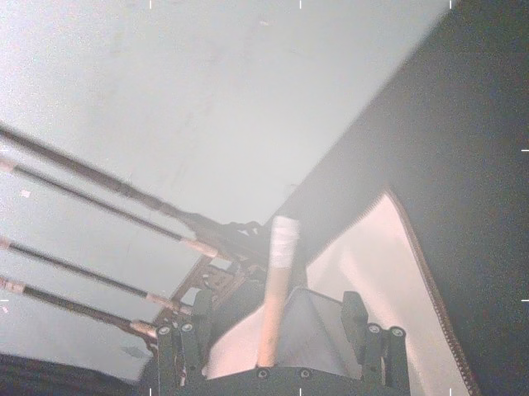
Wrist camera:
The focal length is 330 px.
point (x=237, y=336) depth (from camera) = 43.5 cm
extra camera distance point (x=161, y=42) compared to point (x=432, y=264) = 14.6 cm
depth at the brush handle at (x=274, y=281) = 21.1 cm
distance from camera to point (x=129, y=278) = 66.5 cm
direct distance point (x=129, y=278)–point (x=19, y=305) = 30.7 cm
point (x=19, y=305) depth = 74.2 cm
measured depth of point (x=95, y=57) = 37.6 cm
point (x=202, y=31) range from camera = 35.5 cm
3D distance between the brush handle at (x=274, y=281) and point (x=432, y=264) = 10.6 cm
